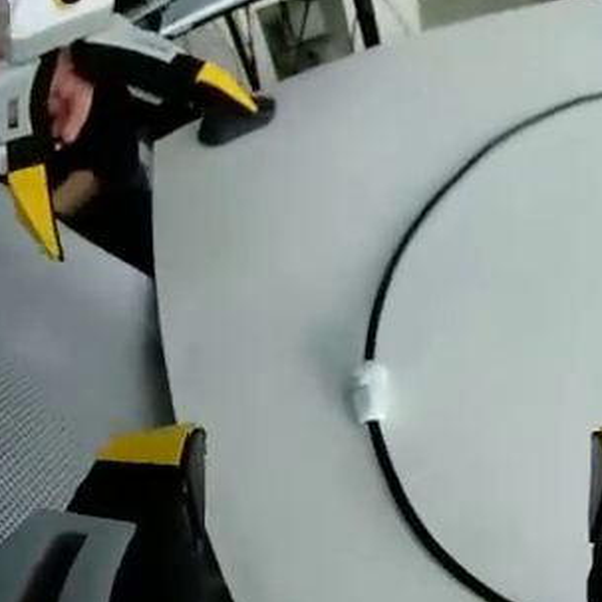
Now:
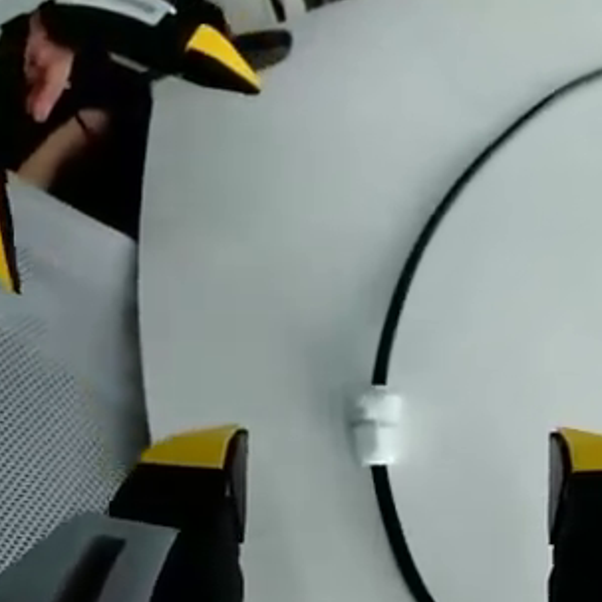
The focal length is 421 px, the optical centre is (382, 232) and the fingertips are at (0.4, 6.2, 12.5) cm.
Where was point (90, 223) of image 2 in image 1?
[107, 256]
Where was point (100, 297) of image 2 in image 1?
[122, 325]
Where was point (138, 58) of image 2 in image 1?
[153, 90]
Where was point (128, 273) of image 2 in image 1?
[147, 306]
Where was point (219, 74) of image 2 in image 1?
[226, 102]
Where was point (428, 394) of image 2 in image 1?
[414, 375]
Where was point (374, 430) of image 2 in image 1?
[367, 393]
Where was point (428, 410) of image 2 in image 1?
[415, 387]
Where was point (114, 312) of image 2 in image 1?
[136, 345]
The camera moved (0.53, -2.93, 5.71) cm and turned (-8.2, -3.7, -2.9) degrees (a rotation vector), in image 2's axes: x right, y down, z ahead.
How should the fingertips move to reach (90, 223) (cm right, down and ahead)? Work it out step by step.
Same point in image 1: (107, 256)
Lens distortion: too large to triangulate
Depth by eye ≈ 25.5 cm
Right of the camera ≈ -21.5 cm
Down from the camera ≈ -0.7 cm
Offset = (right, down, depth) - fingertips = (-21.5, -0.7, 25.5) - (0.4, 6.2, 12.5) = (-21.9, -6.9, 13.0) cm
Between the fingers? no
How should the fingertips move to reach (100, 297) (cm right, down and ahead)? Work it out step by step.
Same point in image 1: (122, 325)
Lens distortion: too large to triangulate
Depth by eye ≈ 23.7 cm
Right of the camera ≈ -19.2 cm
Down from the camera ≈ 4.4 cm
Offset = (right, down, depth) - fingertips = (-19.2, 4.4, 23.7) - (0.4, 6.2, 12.5) = (-19.6, -1.8, 11.2) cm
Between the fingers? no
